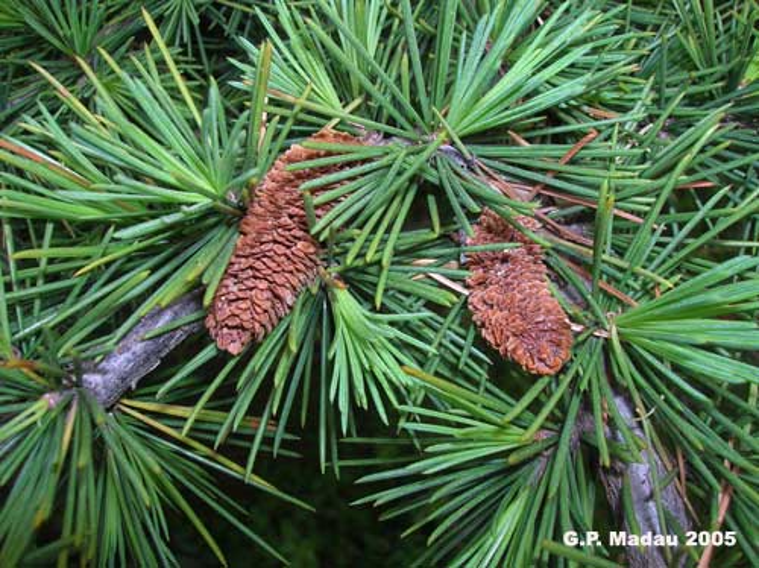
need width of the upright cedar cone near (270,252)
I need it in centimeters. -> 1.8 centimetres
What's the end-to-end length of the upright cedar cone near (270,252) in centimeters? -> Roughly 5.0 centimetres at its longest.
